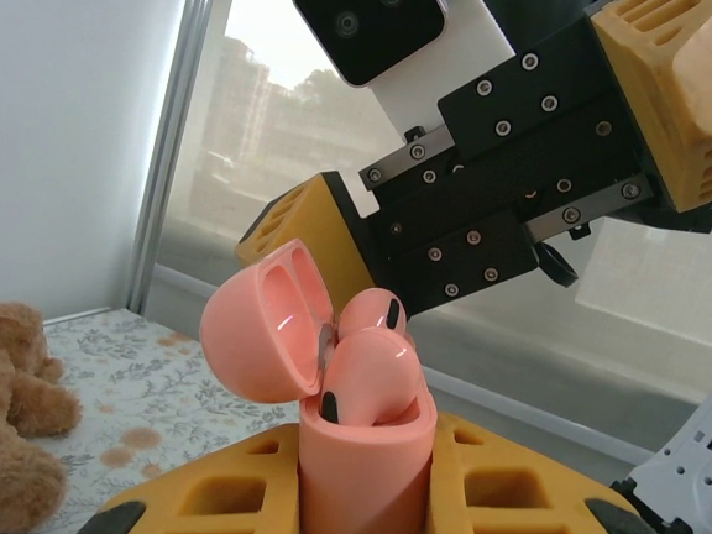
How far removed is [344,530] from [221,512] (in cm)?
1.8

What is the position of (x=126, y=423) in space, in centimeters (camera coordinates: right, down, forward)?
(-25.5, 17.4, 53.7)

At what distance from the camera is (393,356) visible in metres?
0.07

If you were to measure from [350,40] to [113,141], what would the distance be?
2.395 feet

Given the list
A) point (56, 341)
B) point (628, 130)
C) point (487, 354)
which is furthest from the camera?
point (487, 354)

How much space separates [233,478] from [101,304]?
91.1cm

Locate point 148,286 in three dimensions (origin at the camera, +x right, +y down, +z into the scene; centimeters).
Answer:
(-38.4, 3.5, 89.7)

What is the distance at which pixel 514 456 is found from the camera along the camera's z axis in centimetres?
7.5

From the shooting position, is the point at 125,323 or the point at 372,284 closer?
the point at 372,284

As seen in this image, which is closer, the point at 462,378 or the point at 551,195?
the point at 551,195

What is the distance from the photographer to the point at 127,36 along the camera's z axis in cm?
73.1

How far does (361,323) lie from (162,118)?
0.85m

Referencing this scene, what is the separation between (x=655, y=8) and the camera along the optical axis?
4.14 inches

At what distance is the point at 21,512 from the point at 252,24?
0.75 meters

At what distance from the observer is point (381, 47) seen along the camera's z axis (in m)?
0.17

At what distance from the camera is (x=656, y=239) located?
69.4 cm

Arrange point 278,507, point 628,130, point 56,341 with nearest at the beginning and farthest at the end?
point 278,507 < point 628,130 < point 56,341

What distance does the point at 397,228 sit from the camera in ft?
0.61

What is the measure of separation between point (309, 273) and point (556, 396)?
755 mm

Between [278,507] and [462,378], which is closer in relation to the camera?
[278,507]

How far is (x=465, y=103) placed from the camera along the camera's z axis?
6.39 inches

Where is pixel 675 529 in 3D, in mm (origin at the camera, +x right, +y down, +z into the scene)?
(228, 188, 347)

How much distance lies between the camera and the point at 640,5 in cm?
11.1
